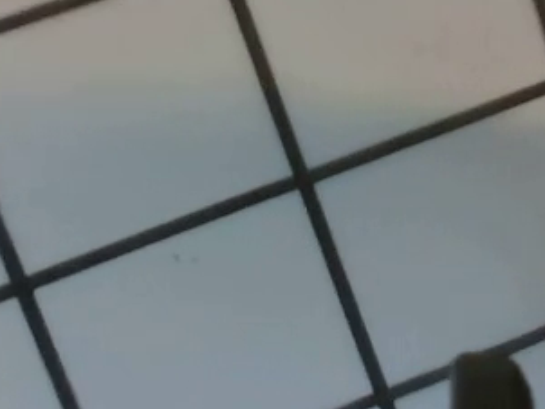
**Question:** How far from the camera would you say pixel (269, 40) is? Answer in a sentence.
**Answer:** That's 8.7 inches.

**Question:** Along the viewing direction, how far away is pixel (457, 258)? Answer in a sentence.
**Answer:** It's about 8.9 inches away.

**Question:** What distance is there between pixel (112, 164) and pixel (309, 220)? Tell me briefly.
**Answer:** Somewhere around 1.6 inches.

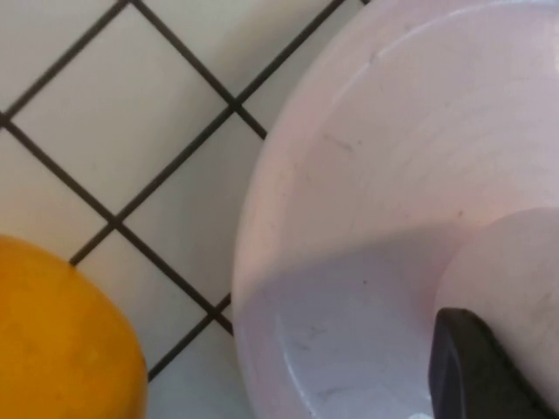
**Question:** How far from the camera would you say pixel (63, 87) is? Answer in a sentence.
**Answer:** That's 7.2 inches.

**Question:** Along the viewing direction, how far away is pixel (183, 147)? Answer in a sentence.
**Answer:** It's about 7.6 inches away.

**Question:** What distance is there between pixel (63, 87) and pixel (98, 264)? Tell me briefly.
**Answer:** Somewhere around 2.5 inches.

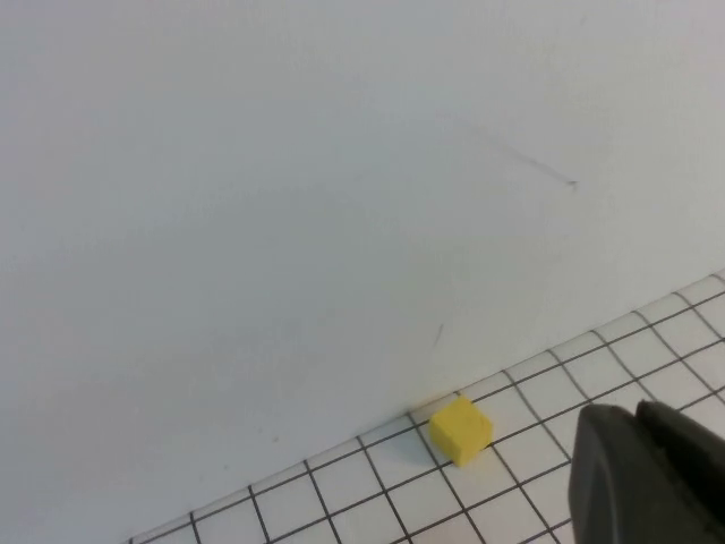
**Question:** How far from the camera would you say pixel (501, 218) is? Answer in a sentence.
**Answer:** That's 18.9 inches.

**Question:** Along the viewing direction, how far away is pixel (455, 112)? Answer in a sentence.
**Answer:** It's about 15.5 inches away.

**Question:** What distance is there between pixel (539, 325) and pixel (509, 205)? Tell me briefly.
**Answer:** Somewhere around 6.6 inches.

